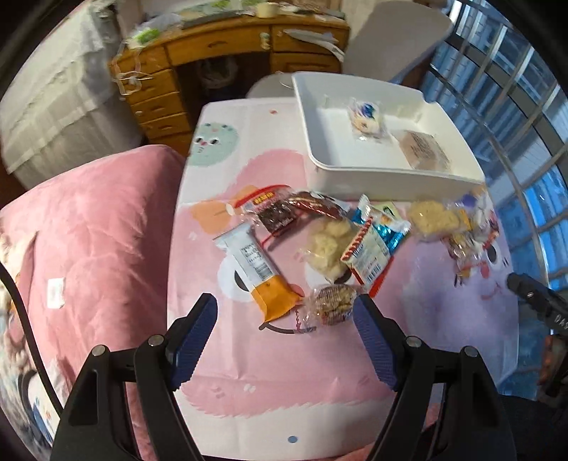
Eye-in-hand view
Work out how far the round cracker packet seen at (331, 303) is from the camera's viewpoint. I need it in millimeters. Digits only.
238
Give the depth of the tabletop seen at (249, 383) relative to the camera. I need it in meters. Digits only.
0.228
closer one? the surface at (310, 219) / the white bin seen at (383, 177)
white bin seen at (383, 177)
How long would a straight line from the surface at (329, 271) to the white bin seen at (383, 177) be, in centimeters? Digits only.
13.7
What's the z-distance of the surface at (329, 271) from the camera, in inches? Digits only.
9.9
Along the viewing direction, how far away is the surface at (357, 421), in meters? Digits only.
0.205
